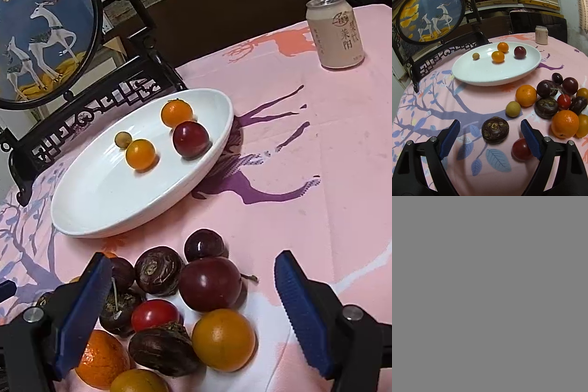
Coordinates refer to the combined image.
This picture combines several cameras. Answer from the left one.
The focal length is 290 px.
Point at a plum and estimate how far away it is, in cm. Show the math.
Position in the image: (210, 283)
Edges: (179, 289), (242, 278)
Size in the image = √((242 − 179)² + (289 − 278)²) = 64 px
True size ≈ 4.0 cm
Distance = focal length × true size ÷ size in the image = 290 × 4.0 ÷ 64 = 18.1 cm
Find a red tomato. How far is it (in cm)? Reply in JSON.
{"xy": [156, 314], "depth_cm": 17.6}
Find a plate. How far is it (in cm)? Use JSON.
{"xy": [104, 204], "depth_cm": 33.9}
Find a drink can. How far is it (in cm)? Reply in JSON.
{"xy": [334, 32], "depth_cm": 28.7}
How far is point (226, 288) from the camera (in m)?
0.165
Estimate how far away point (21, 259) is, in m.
0.357
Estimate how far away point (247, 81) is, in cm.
41.2
